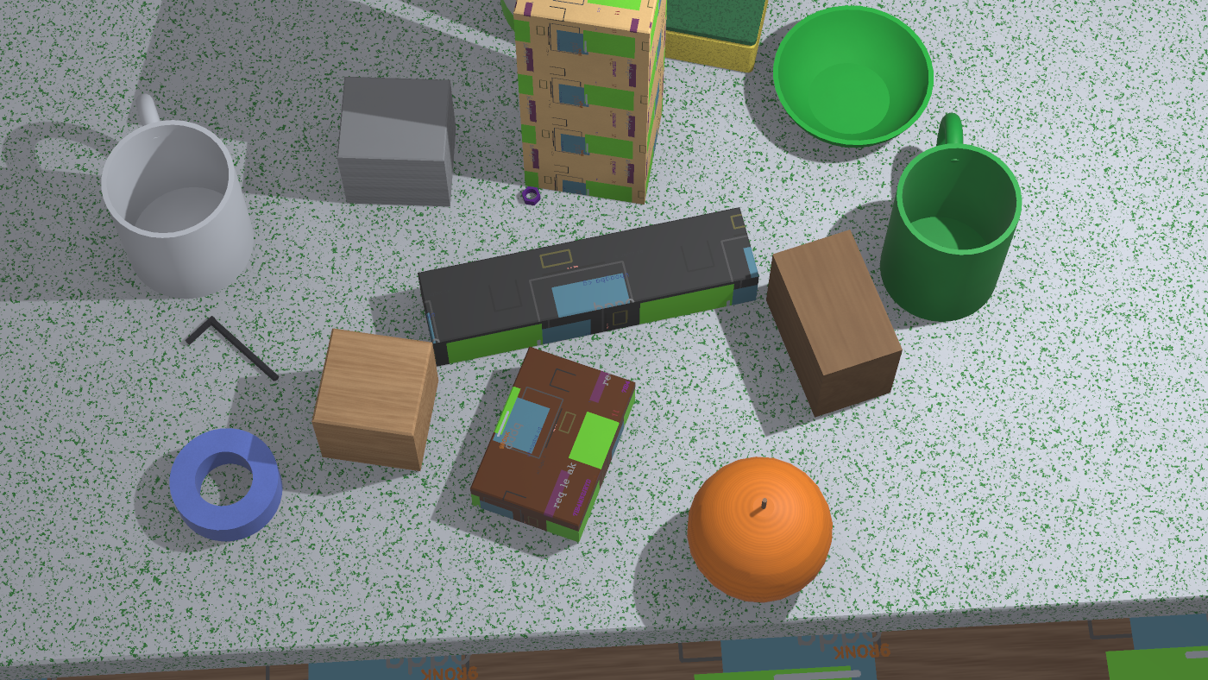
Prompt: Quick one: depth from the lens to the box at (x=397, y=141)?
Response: 1.35 m

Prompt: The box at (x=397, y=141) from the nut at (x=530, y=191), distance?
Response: 0.09 m

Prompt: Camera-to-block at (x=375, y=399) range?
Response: 1.29 m

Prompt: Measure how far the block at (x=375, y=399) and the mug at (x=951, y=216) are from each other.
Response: 0.36 m

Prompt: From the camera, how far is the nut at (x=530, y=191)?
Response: 1.40 m

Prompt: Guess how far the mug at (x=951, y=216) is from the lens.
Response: 1.39 m

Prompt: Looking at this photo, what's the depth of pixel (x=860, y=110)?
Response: 1.42 m

